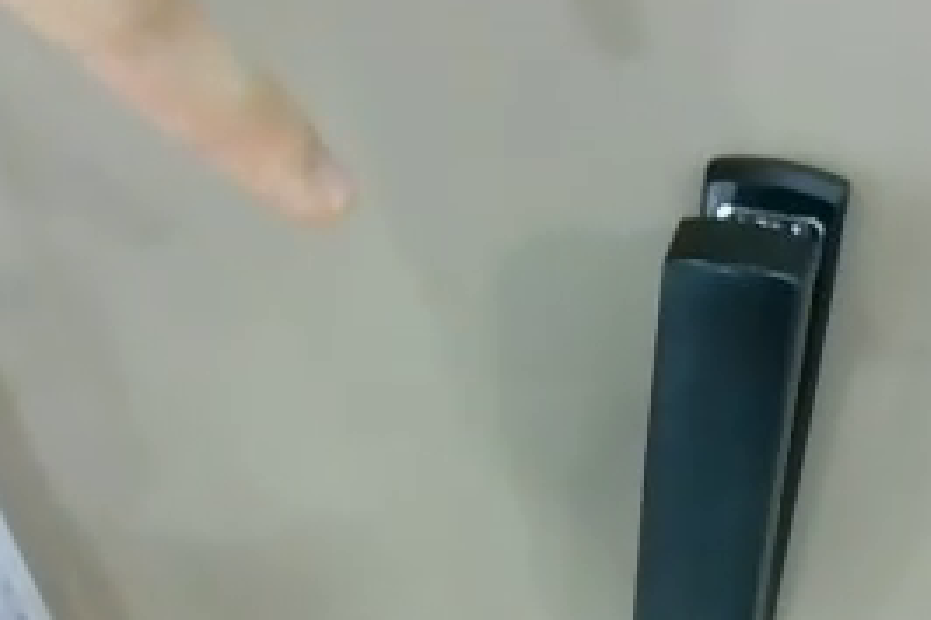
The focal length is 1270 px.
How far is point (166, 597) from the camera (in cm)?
37.4
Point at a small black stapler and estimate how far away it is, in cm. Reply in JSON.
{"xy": [750, 264], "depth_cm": 23.4}
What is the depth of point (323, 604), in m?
0.358
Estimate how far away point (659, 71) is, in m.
0.281
